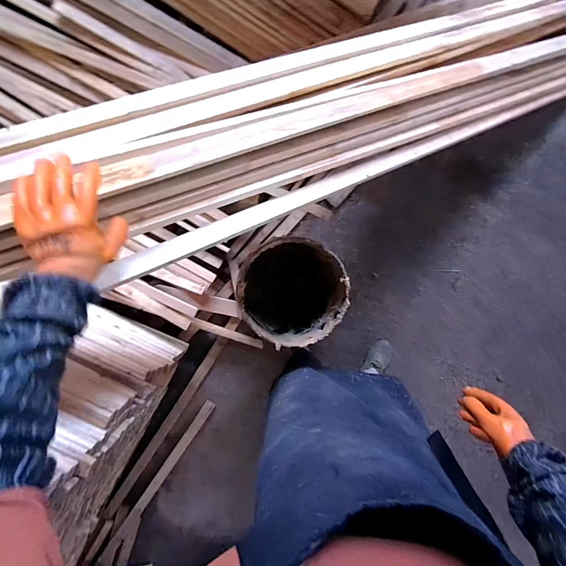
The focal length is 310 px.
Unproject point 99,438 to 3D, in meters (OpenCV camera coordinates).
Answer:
(-0.363, 0.308, 0.610)

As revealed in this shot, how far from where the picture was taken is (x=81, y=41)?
105.3 centimetres

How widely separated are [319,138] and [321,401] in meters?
0.570

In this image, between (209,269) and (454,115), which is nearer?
(454,115)

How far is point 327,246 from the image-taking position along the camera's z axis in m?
1.207

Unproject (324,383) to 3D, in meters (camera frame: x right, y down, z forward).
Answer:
(0.103, 0.251, 0.770)

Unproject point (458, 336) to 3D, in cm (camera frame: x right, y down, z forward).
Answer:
(75.1, 23.0, 132.0)

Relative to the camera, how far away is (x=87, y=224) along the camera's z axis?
404 mm

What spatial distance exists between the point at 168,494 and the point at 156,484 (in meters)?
0.074

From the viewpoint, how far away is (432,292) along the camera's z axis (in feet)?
4.224

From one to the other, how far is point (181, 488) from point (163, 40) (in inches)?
68.54

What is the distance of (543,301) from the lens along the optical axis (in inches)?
50.58

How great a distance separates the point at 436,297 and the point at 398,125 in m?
0.769

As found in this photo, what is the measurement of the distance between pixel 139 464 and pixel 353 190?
1.417 m

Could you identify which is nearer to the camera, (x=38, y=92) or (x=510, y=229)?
(x=38, y=92)

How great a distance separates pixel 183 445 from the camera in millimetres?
1297

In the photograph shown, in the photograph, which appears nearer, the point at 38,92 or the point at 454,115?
the point at 454,115

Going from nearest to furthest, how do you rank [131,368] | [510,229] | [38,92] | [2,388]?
[2,388]
[131,368]
[38,92]
[510,229]

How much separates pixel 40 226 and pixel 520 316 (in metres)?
1.578

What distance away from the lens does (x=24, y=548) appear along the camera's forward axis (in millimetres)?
206

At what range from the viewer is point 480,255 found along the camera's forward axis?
1.249 meters

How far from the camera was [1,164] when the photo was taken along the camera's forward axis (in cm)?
50.9

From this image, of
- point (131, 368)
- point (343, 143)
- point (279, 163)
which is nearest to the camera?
point (279, 163)
